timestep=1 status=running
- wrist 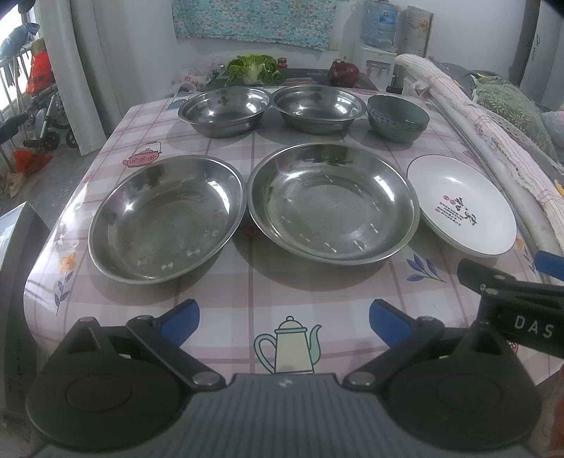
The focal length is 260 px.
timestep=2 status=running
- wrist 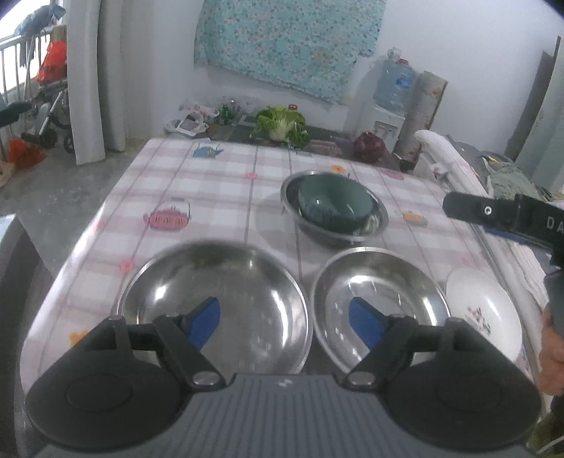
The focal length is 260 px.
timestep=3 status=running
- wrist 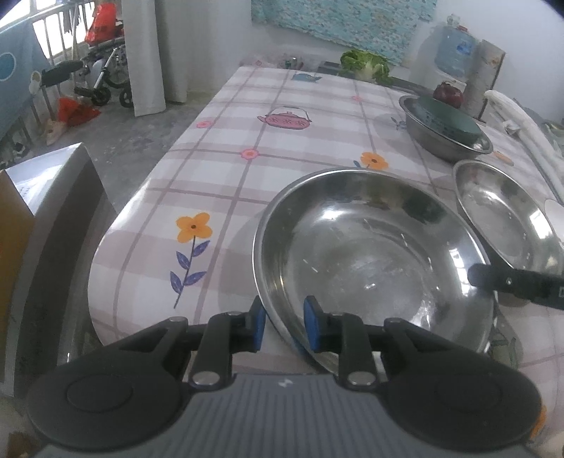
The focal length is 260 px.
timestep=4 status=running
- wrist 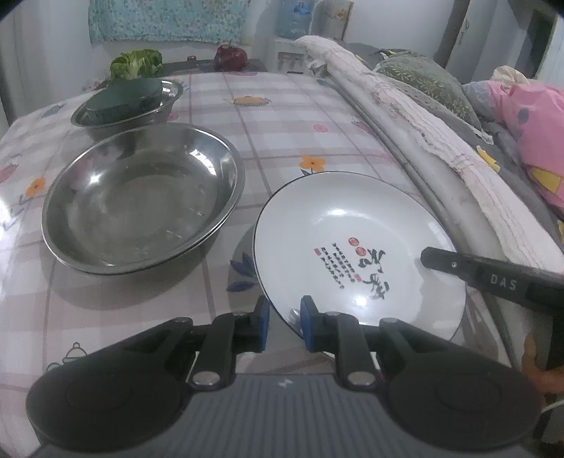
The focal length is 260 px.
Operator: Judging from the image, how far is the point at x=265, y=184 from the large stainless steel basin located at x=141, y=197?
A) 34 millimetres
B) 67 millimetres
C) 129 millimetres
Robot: C)
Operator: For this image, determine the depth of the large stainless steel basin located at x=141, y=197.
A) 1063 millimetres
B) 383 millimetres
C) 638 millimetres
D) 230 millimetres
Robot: D)
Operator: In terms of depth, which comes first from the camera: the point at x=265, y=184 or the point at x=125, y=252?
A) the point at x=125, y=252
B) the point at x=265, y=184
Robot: A)
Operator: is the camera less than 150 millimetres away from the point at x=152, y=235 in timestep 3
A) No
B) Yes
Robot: A)
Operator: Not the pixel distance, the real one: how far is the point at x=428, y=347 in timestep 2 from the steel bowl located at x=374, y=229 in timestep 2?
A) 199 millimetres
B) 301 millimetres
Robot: B)
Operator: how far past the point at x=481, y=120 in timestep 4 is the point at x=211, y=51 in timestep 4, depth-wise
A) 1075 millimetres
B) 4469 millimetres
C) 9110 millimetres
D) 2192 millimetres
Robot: A)
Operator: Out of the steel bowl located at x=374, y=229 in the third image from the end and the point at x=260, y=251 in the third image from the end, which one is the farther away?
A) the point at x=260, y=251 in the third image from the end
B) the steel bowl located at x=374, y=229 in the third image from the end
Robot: B)
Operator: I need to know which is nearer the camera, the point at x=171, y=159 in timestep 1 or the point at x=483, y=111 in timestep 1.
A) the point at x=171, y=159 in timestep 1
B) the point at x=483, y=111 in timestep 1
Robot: A)
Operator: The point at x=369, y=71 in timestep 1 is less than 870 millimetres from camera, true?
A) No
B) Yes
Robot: A)
